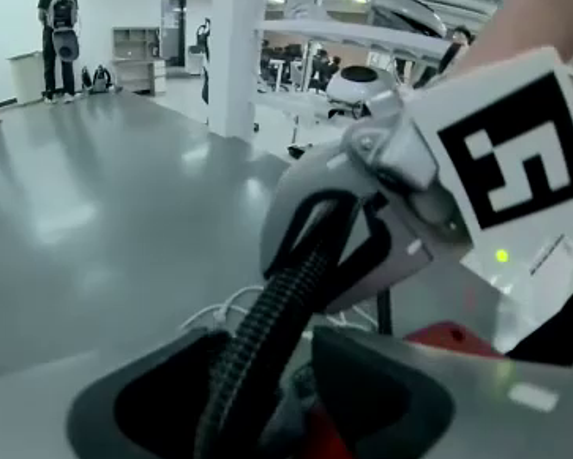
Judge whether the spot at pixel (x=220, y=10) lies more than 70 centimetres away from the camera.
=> Yes.
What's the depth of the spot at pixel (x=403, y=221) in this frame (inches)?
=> Roughly 5.3 inches.
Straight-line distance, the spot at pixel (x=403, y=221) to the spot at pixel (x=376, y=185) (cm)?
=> Roughly 2.8 centimetres.
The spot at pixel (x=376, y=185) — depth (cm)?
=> Roughly 12.9 centimetres.
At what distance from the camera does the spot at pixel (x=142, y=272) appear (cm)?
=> Roughly 62.6 centimetres.
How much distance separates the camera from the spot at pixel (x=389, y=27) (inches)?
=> Roughly 35.0 inches.
